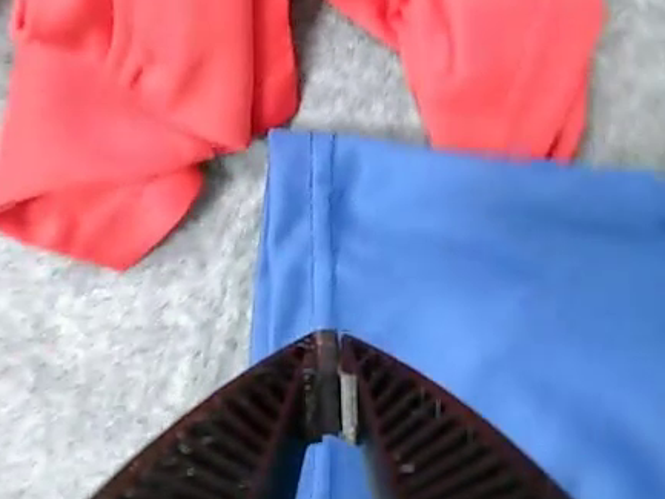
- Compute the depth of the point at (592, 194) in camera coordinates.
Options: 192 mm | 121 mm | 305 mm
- 192 mm
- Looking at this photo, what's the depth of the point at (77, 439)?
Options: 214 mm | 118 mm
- 214 mm
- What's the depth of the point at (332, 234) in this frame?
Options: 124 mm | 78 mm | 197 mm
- 197 mm
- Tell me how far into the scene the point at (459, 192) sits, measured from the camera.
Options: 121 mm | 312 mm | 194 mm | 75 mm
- 194 mm
